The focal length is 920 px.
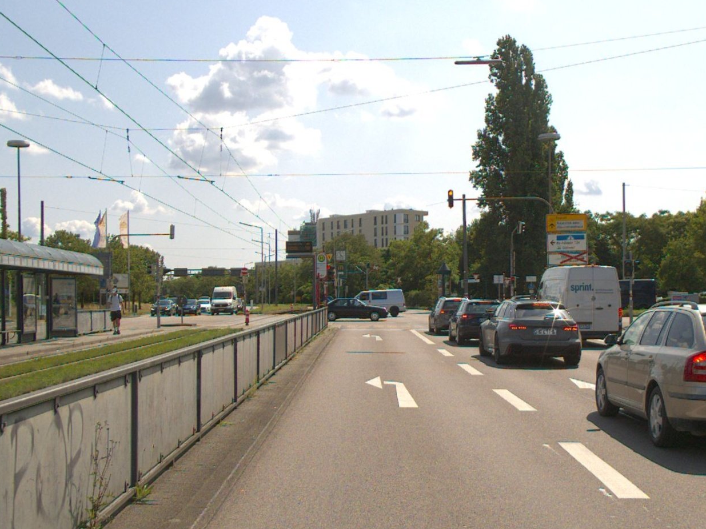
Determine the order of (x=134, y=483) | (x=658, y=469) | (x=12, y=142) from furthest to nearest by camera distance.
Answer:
(x=12, y=142) > (x=658, y=469) > (x=134, y=483)

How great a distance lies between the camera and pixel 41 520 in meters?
4.49

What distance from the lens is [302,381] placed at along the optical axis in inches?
616

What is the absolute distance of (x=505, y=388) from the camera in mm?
15162

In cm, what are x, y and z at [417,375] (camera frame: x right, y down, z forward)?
(122, 201, 1748)

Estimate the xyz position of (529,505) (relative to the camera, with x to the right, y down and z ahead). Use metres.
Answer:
(1.30, 1.70, 6.74)

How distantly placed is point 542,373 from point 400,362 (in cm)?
391

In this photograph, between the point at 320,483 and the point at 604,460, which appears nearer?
the point at 320,483

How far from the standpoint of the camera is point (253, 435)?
31.3 ft

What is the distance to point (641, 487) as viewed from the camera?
736 cm

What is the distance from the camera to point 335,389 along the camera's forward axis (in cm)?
1489

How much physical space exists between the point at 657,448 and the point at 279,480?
4.08 meters

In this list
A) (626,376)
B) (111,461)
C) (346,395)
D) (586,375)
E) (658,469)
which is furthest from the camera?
(586,375)

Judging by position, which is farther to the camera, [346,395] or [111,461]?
[346,395]

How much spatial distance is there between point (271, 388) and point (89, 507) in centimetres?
877

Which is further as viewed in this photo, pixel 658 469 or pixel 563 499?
pixel 658 469

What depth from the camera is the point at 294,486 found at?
7503 millimetres

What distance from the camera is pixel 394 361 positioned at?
2085cm

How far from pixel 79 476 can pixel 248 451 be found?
133 inches

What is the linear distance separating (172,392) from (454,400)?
658 centimetres

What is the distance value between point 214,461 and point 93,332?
29582mm

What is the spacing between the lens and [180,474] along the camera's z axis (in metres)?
7.44

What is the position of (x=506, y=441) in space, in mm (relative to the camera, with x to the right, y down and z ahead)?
(1637, 1808, 9770)
